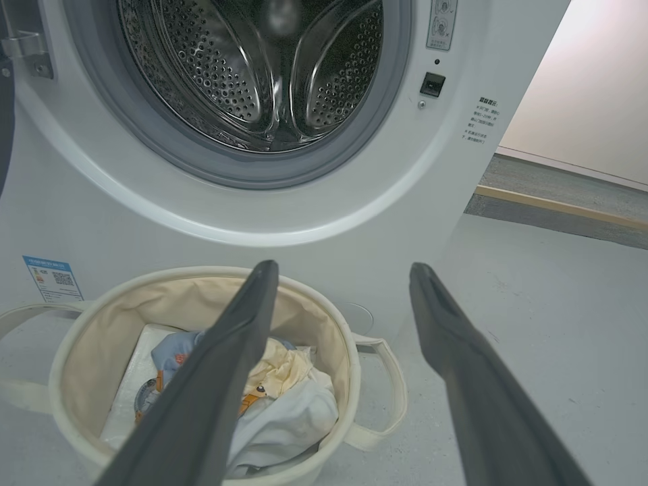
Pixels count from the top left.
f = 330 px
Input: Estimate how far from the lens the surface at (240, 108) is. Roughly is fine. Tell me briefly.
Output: Close to 69 cm.
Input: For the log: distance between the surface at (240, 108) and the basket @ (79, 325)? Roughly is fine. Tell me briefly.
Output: ~50 cm
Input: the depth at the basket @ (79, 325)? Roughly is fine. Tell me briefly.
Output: Estimated at 36 cm.
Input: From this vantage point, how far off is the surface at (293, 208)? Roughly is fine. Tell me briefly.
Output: It's about 45 cm away.
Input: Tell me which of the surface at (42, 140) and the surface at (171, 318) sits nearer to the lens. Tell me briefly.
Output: I'd say the surface at (42, 140).
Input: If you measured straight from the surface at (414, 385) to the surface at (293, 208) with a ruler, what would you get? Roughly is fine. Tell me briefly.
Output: They're about 39 cm apart.
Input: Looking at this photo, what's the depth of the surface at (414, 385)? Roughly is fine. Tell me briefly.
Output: Somewhere near 59 cm.
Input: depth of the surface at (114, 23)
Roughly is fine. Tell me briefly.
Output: The depth is 33 cm.
